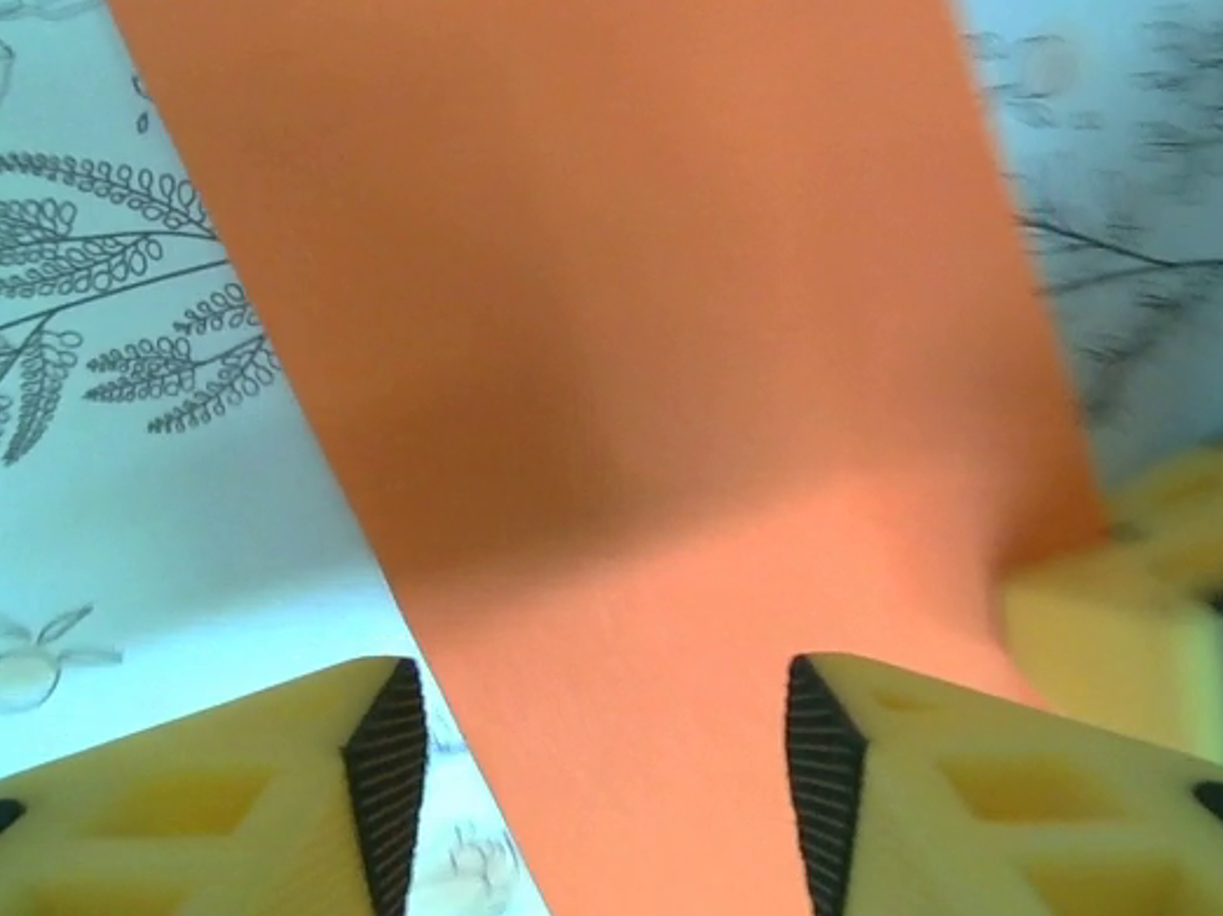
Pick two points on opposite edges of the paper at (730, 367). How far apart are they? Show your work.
Real span ~ 10.5 cm
Endpoints: (344, 491), (1032, 271)
Apparent span = sqrt((1032 - 344)**2 + (491 - 271)**2) = 722 px
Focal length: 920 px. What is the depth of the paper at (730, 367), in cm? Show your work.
Distance from the camera = focal length * real span / apparent span = 920 * 10.5 / 722 = 13.4 cm
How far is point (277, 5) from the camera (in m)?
0.11
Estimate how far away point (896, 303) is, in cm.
13.3
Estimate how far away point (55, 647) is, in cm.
11.2
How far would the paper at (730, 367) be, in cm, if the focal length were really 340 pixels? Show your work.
Distance from the camera = focal length * real span / apparent span = 340 * 10.5 / 722 = 4.9 cm
